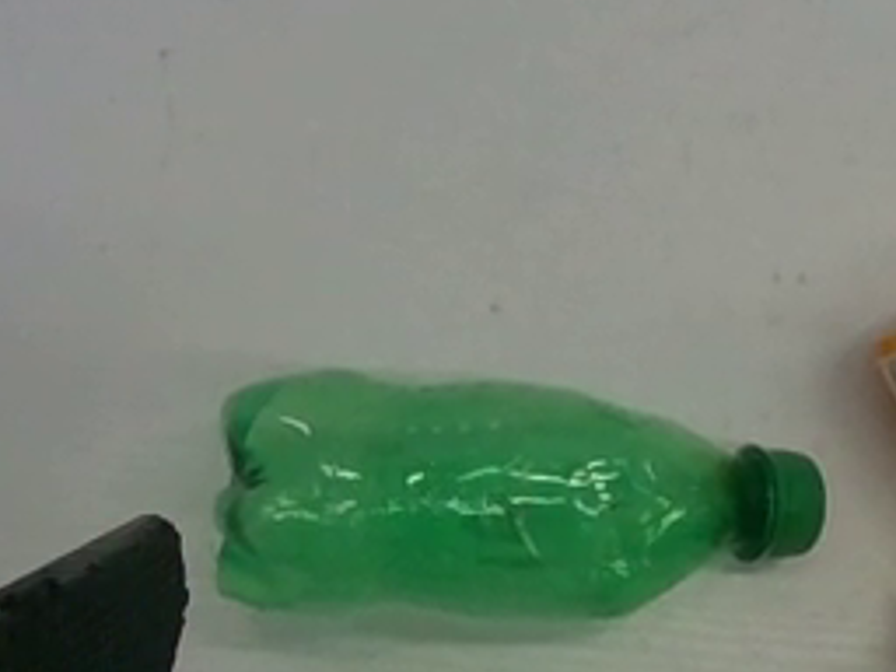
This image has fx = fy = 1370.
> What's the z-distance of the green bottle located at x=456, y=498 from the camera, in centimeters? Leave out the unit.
33.3
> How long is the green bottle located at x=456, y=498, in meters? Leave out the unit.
0.157
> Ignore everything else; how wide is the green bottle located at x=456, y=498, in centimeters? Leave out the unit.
5.8
